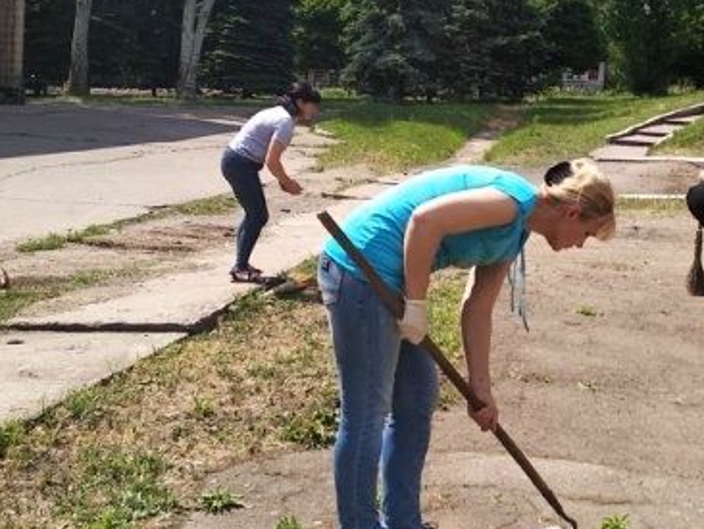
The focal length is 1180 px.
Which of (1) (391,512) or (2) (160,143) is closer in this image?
(1) (391,512)

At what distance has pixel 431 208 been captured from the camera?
143 inches

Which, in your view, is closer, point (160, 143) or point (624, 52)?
point (160, 143)

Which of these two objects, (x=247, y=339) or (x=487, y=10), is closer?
(x=247, y=339)

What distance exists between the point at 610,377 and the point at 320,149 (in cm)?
1636

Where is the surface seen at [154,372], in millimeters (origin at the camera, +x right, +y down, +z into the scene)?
(-996, 546, 6260)

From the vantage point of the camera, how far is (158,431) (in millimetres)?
5366

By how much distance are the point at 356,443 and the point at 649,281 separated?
21.8 ft

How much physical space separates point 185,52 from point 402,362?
35.0 meters

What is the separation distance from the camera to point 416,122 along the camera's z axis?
2800 centimetres

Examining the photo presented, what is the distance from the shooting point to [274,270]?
382 inches

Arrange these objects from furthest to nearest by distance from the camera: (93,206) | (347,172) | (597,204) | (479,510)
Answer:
(347,172)
(93,206)
(479,510)
(597,204)

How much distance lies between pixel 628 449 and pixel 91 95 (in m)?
36.5

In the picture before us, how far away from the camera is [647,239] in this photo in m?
12.9

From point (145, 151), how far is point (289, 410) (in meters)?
15.6

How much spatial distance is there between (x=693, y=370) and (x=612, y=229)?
349 centimetres

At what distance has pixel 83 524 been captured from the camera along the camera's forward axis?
4.33 m

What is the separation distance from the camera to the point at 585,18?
46.3m

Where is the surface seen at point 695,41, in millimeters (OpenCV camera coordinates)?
(11689, -7615, 38828)

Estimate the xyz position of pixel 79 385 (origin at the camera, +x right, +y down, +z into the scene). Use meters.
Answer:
(-1.29, 0.57, 5.91)

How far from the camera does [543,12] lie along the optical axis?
144 feet

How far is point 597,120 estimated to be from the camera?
95.5 feet

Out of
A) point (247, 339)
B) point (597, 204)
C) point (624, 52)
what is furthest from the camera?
point (624, 52)
